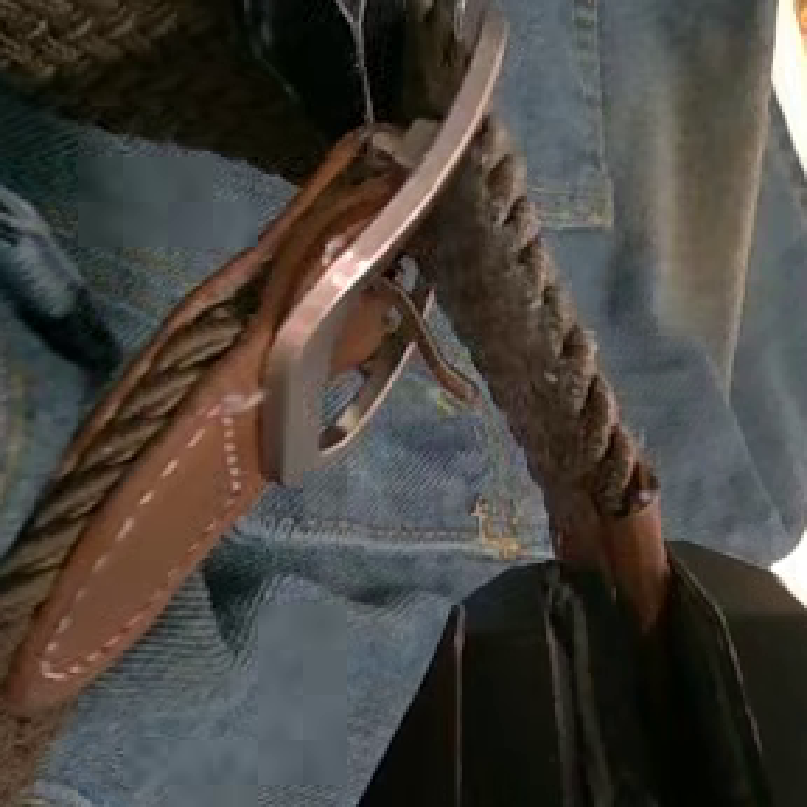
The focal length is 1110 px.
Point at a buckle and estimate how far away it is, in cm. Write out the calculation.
Pixel: (374, 267)
Edges: (284, 483), (497, 16)
Apparent size = sqrt((497 - 284)**2 + (483 - 16)**2) = 513 px
True size ~ 4.6 cm
Distance from the camera = focal length * true size / apparent size = 1110 * 4.6 / 513 = 10.0 cm
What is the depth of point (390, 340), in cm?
10.7
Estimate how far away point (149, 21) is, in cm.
10.6
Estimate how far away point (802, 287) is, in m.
0.433
